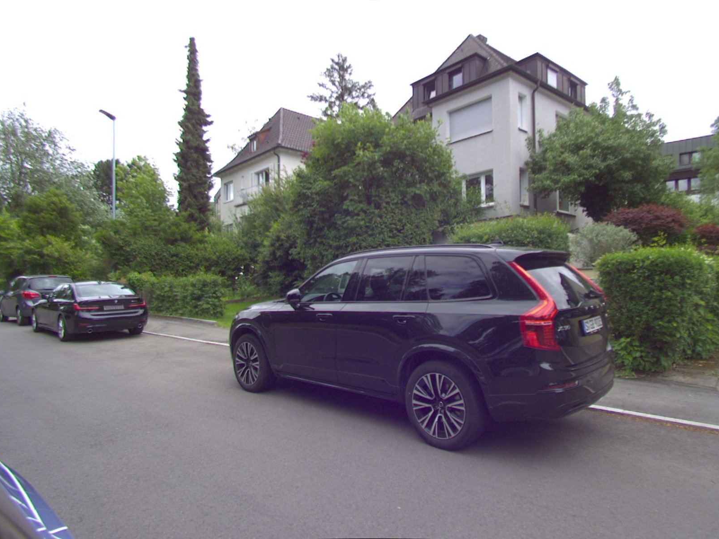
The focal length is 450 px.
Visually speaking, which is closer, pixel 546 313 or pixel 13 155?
pixel 546 313

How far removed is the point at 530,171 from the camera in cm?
1698

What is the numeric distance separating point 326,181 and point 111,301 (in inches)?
272

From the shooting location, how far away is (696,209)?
21.4 metres

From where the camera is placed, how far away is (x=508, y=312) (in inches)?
136

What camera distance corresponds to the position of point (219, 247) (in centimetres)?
2089

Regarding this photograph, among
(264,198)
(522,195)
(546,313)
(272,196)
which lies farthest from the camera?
(264,198)

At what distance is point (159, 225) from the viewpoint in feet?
67.5

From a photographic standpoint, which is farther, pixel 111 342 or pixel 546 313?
pixel 111 342

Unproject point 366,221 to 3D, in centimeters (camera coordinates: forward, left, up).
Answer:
(1283, -23, 133)

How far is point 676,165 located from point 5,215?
117 ft

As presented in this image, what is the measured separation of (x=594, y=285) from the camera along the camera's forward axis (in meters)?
3.74

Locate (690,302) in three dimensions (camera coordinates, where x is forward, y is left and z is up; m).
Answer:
(5.56, -4.23, -0.42)

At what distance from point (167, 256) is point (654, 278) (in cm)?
1782

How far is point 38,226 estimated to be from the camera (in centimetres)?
2400

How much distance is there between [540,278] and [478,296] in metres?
0.54

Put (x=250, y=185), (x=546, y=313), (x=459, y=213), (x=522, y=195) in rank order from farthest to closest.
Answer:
(x=250, y=185), (x=522, y=195), (x=459, y=213), (x=546, y=313)

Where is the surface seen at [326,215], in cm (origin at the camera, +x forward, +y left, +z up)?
(1346, 96, 157)

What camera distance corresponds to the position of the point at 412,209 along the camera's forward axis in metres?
13.1

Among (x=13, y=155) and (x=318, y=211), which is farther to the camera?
(x=13, y=155)

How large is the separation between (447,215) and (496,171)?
135 inches

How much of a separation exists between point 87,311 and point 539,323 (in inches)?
423

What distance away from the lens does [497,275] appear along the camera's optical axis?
370 cm
